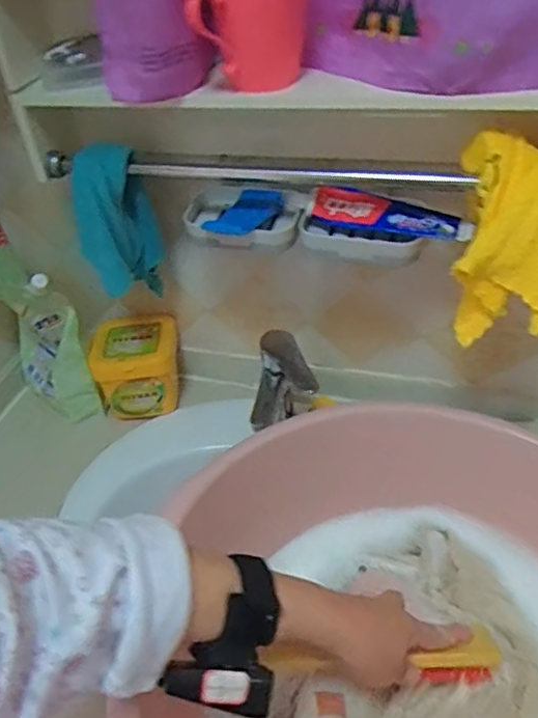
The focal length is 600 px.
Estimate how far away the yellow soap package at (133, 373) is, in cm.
90.2
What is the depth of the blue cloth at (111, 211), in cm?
71.3
